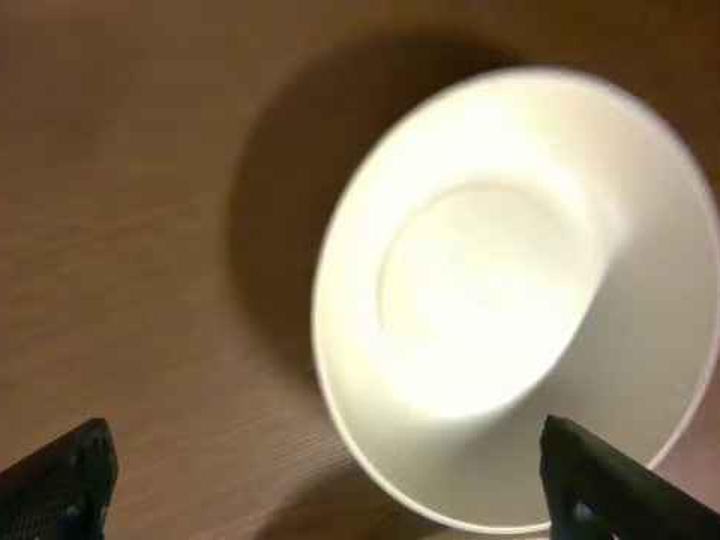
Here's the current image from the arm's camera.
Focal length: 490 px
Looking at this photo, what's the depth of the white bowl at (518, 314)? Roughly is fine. 27 cm
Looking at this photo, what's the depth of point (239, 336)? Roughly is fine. 23 cm
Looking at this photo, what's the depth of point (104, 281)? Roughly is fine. 21 cm
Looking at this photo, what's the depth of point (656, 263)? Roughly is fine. 26 cm
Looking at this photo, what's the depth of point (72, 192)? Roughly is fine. 20 cm
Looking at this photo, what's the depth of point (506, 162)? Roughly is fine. 25 cm
